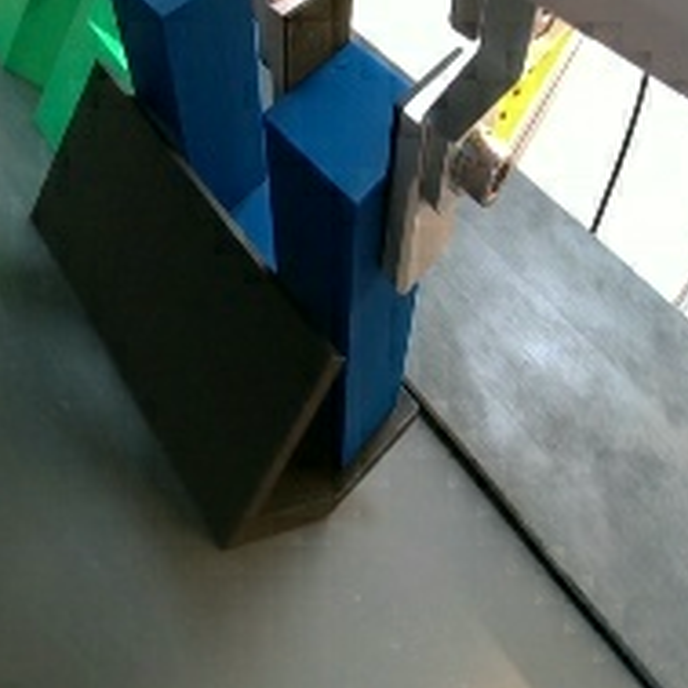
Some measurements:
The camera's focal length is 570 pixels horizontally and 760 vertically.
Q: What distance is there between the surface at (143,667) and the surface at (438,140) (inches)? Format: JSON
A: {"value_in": 3.7}
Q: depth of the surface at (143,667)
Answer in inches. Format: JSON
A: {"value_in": 4.3}
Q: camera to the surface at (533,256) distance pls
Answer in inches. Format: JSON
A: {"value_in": 17.2}
